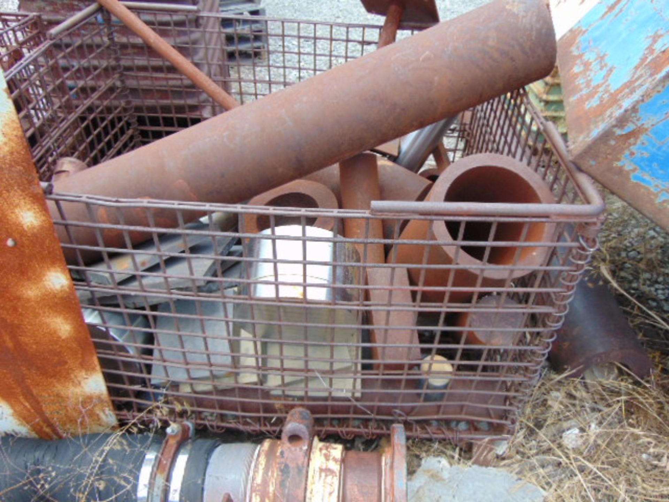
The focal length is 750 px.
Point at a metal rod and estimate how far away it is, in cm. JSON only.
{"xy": [484, 208], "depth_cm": 128.7}
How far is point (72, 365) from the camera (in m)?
1.474
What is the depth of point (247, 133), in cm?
155.8
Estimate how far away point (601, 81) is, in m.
1.475
